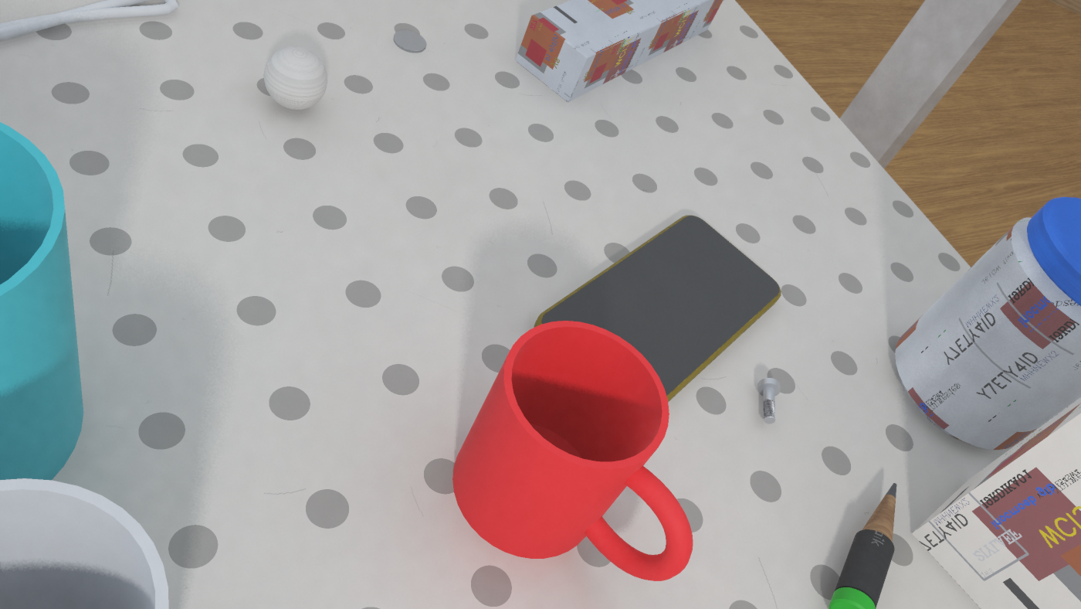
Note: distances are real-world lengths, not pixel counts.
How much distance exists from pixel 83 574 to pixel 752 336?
0.353 metres

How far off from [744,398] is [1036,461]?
0.447 ft

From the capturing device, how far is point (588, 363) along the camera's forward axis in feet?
1.212

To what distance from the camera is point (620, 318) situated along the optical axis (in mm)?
461

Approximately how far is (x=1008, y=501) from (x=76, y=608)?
0.375m

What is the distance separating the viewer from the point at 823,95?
2.201 m

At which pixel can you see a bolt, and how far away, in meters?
[769,395], 0.461 meters

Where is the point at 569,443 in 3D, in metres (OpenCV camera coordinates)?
(0.013, 0.063, 0.405)

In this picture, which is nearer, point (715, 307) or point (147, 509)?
point (147, 509)

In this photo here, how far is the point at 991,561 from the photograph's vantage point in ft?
1.359

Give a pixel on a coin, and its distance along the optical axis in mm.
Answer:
(409,41), 567 mm

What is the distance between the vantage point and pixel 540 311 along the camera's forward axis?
45.7 centimetres

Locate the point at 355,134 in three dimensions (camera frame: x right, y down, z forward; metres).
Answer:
(-0.103, -0.095, 0.497)

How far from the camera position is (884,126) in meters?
1.598

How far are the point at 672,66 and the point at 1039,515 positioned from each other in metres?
0.399

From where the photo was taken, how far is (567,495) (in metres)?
0.328

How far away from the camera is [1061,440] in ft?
1.221

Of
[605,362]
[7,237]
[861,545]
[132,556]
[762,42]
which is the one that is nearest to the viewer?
[132,556]

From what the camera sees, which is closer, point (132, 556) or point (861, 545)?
point (132, 556)
